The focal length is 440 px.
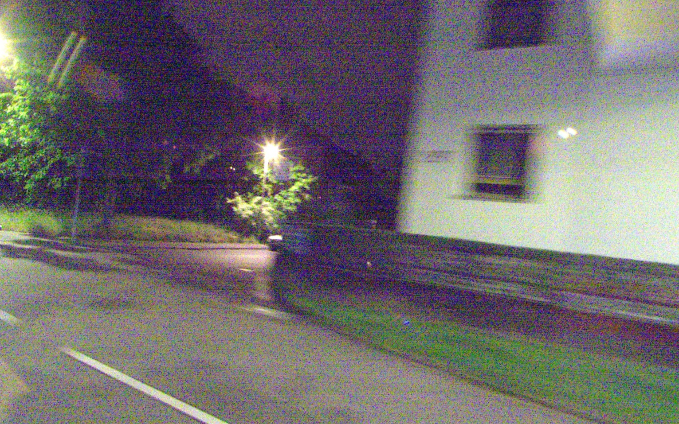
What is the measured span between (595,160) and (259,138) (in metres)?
28.6

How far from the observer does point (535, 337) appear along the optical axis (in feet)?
22.1

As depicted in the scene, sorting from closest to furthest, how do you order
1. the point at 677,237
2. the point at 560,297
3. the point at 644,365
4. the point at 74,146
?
the point at 644,365
the point at 560,297
the point at 677,237
the point at 74,146

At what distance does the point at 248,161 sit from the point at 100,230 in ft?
41.8

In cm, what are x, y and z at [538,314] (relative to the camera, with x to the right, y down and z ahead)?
(309, 153, 678)

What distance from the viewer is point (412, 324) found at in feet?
23.1

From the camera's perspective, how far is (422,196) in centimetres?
937

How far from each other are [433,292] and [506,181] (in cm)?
292

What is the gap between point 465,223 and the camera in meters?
8.92

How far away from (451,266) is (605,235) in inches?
113

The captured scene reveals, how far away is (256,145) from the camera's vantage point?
34.0 m

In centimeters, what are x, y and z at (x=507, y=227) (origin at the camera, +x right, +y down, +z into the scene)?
(327, 29, 857)

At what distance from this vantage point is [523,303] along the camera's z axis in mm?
6914

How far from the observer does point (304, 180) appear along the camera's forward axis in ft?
102

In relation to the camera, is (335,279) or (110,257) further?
(110,257)

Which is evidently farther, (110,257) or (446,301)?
(110,257)

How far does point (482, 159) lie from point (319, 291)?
431 cm

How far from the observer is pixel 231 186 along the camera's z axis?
3321cm

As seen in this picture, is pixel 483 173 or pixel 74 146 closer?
pixel 483 173

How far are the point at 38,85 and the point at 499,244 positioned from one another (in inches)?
741

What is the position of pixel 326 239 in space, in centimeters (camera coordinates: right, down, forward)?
(-27, 54, 901)

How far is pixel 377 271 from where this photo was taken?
8.18 meters

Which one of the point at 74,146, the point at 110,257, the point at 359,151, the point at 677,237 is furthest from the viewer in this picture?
the point at 359,151
